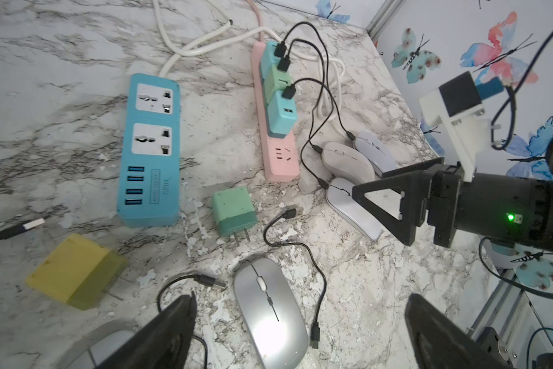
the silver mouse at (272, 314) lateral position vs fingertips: Left by 1.0 inches
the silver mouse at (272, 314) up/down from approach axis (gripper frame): Down by 5.1 inches
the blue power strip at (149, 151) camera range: 8.6 inches
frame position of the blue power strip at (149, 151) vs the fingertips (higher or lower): Higher
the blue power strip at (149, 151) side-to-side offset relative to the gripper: Left by 5.9 inches
